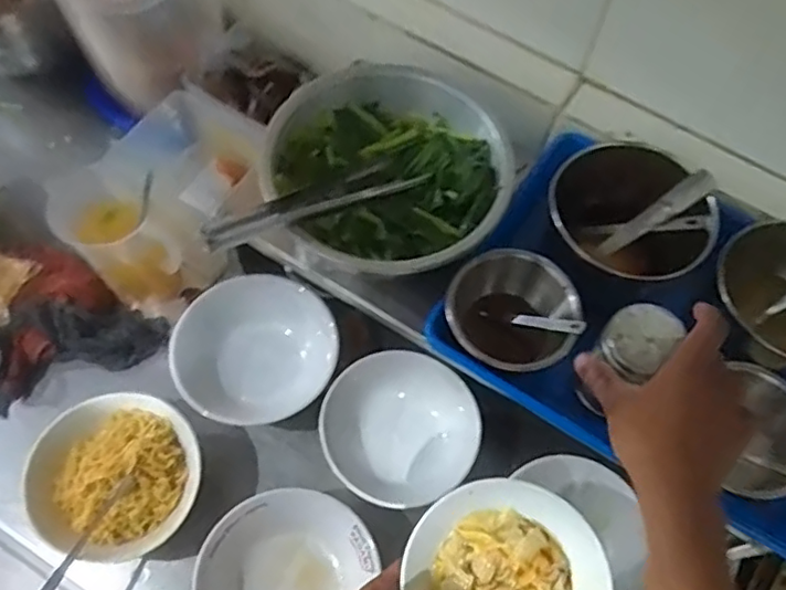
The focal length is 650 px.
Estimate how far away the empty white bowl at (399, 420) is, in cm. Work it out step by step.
Edges: (317, 429), (482, 429)
Real span ≈ 16.4 cm
Apparent span = 482 - 317 = 165 px
Distance = focal length · real span / apparent span = 650 · 16.4 / 165 = 64.6 cm
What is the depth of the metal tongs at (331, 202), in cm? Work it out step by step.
Edges: (207, 247), (431, 173)
Real span ≈ 20.3 cm
Apparent span = √((431 - 207)² + (247 - 173)²) = 236 px
Distance = focal length · real span / apparent span = 650 · 20.3 / 236 = 55.9 cm
